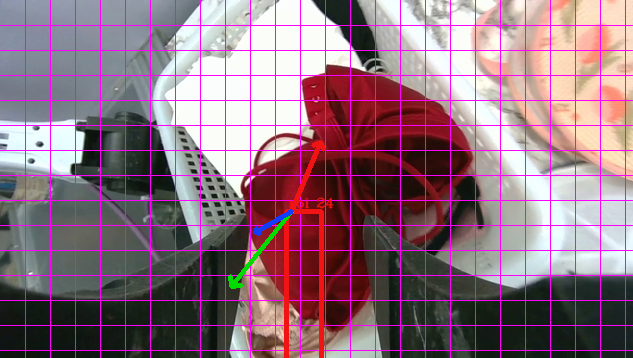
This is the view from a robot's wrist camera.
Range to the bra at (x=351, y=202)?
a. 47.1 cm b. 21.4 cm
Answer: b
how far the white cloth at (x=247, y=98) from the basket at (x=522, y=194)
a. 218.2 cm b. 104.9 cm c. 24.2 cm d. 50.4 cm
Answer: c
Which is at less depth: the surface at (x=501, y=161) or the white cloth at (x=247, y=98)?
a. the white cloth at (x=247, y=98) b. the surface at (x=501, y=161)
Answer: b
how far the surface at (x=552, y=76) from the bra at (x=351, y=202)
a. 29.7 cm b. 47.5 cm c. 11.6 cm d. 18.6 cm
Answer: d
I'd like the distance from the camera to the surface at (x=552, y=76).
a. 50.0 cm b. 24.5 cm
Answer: b
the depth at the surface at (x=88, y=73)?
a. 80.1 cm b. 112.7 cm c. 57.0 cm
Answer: c
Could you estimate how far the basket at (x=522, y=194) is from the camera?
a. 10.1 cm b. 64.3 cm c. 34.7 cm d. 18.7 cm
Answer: d
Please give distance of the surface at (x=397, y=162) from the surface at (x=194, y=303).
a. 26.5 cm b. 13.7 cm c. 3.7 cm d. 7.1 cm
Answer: b
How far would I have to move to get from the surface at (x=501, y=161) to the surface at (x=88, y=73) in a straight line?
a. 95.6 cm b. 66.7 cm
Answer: b
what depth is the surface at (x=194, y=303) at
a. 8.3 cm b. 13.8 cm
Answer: a
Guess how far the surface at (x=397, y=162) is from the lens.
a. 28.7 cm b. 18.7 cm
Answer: b
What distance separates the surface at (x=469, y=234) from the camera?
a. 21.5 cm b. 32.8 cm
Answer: a
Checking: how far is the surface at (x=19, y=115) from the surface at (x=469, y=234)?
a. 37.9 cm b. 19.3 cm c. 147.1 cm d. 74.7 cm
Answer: d
